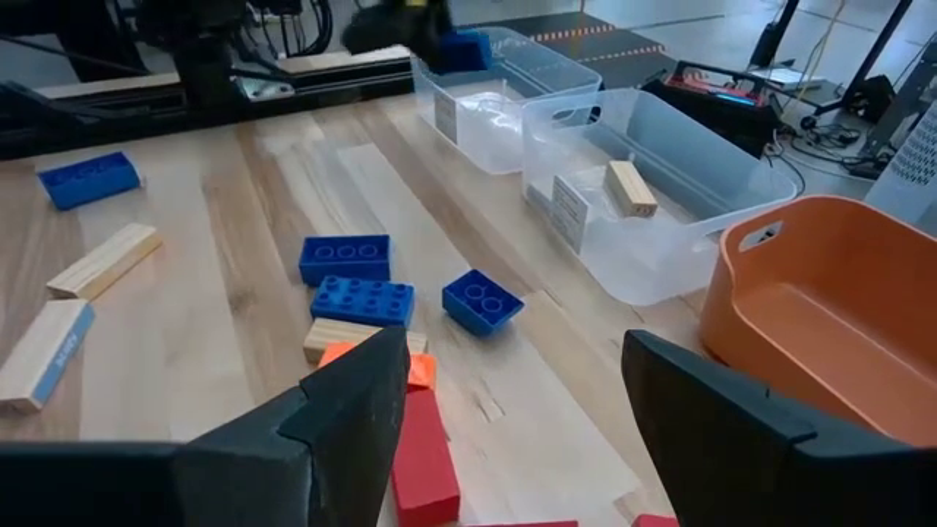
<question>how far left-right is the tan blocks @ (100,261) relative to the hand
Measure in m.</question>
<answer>left by 0.29</answer>
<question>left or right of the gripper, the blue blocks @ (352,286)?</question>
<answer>left</answer>
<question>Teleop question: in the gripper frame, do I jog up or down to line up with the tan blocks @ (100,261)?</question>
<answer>down</answer>
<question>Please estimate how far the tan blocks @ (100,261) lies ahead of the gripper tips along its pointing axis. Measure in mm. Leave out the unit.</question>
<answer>227</answer>
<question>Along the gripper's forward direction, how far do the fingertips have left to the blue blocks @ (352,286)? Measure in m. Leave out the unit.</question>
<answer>0.21</answer>
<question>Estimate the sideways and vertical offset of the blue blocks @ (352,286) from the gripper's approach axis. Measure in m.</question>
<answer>left by 0.10 / down by 0.07</answer>
